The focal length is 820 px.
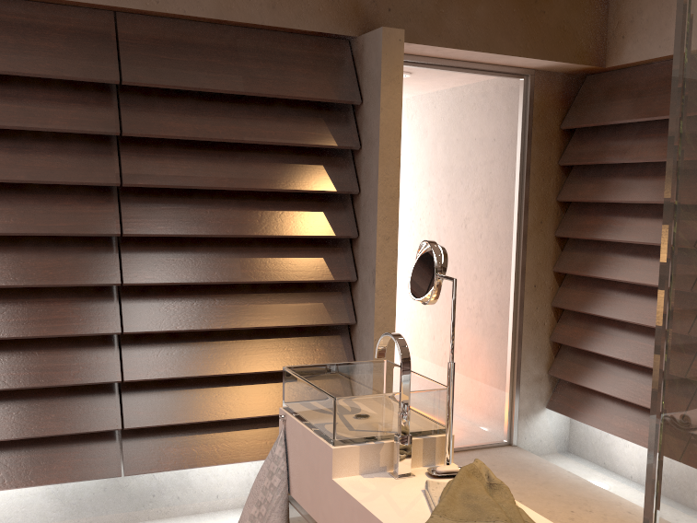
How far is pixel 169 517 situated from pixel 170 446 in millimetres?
376

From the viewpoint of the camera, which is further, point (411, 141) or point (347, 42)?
point (411, 141)

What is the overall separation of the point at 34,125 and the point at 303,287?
123 cm

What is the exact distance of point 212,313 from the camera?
3.35m

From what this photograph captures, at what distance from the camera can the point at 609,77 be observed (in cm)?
414

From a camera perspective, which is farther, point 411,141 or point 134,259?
point 411,141

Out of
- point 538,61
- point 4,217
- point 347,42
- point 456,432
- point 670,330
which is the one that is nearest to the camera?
point 670,330

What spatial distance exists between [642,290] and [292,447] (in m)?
2.22

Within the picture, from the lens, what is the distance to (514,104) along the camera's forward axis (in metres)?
4.21

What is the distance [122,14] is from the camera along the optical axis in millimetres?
3252

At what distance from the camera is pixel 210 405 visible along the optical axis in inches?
133

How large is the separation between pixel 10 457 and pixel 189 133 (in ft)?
4.59

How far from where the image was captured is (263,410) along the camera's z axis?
3446mm

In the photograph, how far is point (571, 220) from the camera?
4.27 m

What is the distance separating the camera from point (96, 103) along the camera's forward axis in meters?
3.15

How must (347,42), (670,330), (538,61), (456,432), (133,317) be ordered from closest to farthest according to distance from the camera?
1. (670,330)
2. (133,317)
3. (347,42)
4. (538,61)
5. (456,432)

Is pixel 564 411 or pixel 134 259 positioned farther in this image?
pixel 564 411

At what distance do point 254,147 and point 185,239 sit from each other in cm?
48

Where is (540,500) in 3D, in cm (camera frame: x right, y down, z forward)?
(85, 106, 355)

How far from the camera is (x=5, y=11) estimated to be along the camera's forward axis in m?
3.07

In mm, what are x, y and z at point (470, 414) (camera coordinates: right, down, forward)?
(642, 810, 4263)

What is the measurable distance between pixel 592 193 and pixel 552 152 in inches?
14.0

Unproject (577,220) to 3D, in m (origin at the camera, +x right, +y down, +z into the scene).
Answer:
(1.20, -0.21, 4.23)
